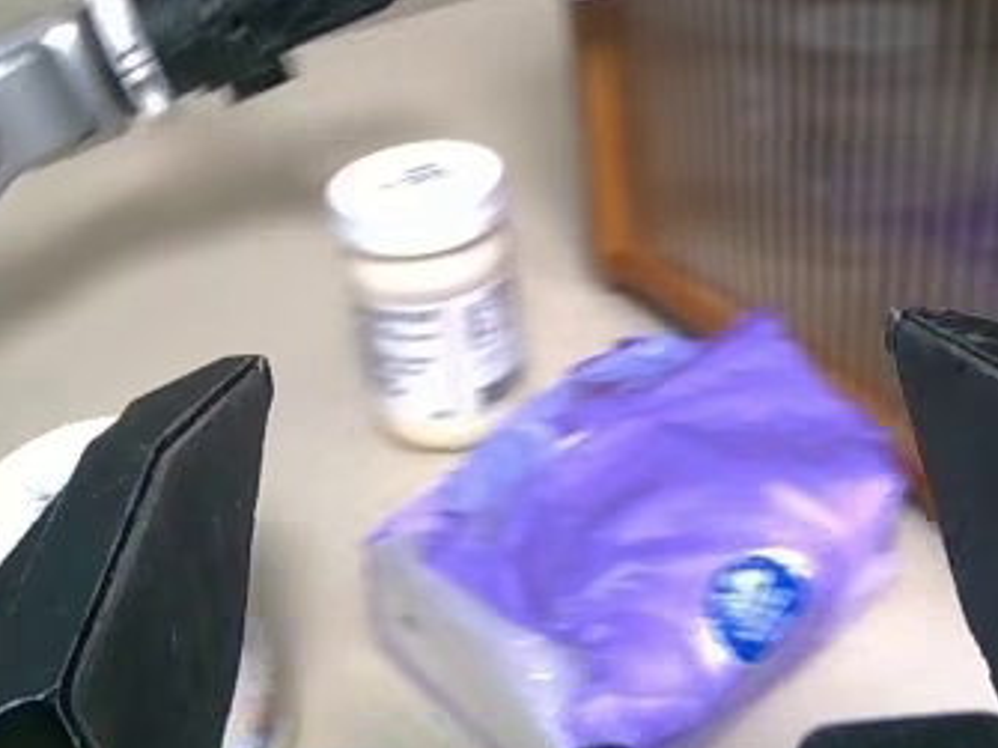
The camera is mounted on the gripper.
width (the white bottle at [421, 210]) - 5.5cm
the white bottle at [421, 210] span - 10.3cm
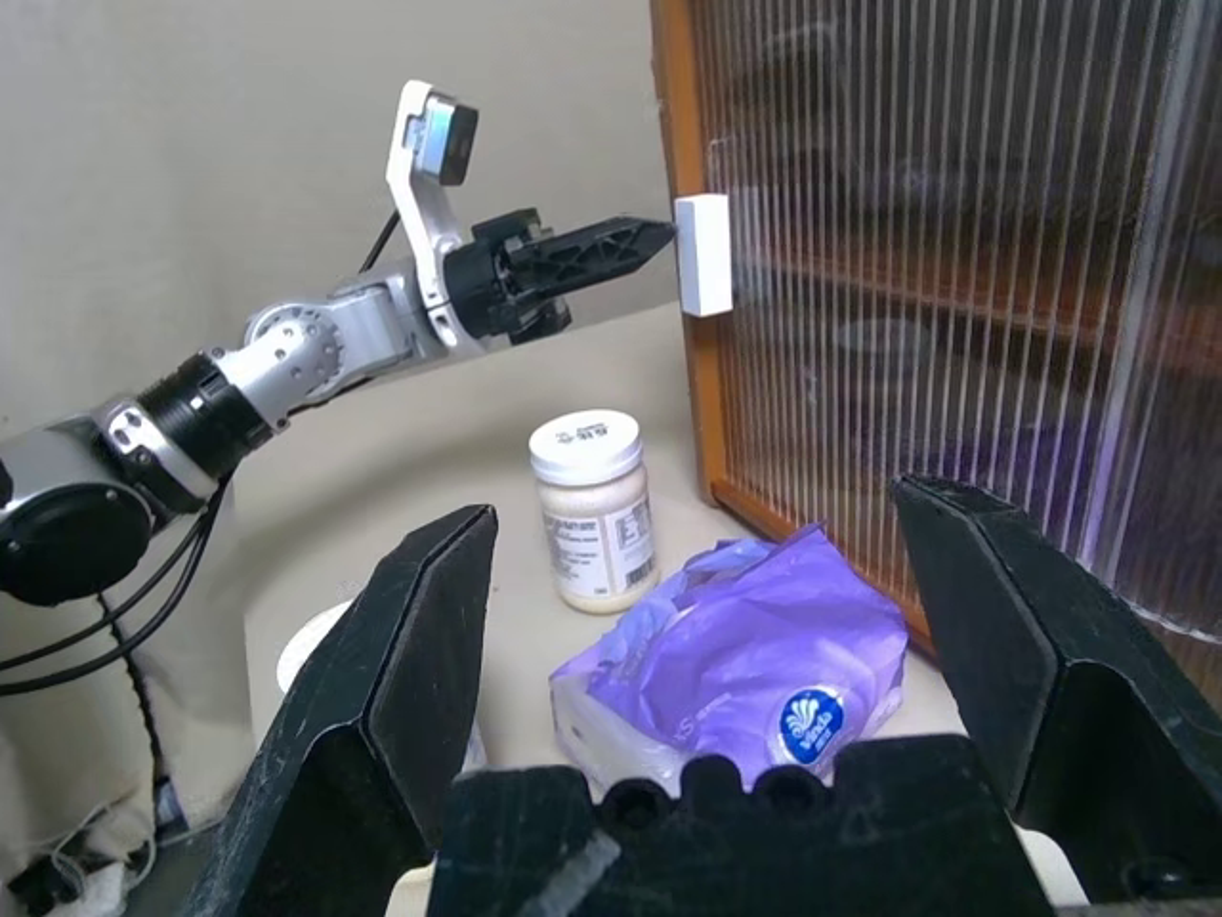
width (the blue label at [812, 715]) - 2.5cm
